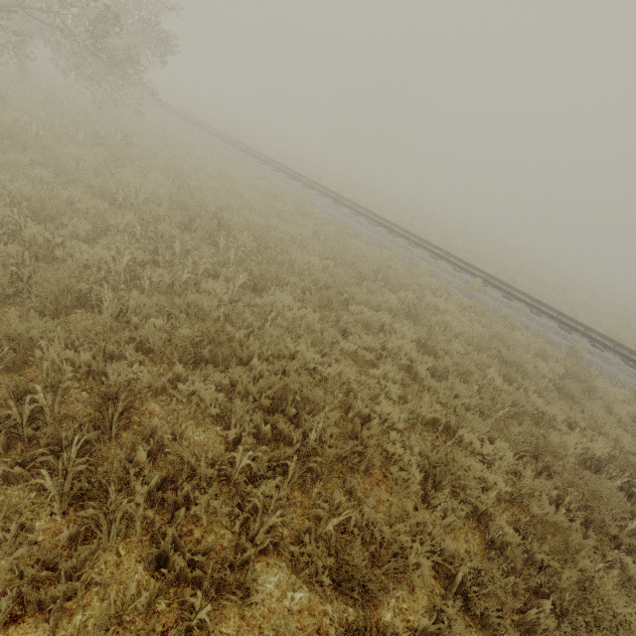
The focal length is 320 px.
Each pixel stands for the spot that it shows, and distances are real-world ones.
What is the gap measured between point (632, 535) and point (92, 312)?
8625 millimetres

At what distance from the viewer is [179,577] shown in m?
2.56

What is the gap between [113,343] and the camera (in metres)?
3.97

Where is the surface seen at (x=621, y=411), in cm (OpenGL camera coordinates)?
(736, -228, -771)

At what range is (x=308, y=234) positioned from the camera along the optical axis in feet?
36.1

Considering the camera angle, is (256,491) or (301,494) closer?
(256,491)

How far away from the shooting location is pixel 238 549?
280cm

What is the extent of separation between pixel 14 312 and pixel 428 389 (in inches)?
251

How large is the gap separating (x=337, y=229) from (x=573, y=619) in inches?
459

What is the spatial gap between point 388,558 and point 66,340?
4.53 meters

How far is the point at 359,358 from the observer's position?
20.6 feet

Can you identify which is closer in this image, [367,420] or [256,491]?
[256,491]

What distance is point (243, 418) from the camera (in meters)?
3.67

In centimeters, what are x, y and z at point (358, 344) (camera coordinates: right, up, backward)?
(79, -52, -625)

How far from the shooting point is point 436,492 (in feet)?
12.9

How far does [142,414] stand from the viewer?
3639 mm

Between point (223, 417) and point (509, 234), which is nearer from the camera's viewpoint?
point (223, 417)

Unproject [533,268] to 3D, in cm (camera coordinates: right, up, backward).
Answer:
(1788, 409, -2642)

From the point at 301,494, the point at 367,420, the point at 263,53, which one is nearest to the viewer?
the point at 301,494

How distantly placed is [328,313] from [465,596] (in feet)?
15.9

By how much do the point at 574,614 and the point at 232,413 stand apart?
4132 millimetres

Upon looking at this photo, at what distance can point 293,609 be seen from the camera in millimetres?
2695

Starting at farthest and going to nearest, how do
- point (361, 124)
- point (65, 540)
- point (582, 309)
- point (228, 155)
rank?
1. point (361, 124)
2. point (582, 309)
3. point (228, 155)
4. point (65, 540)
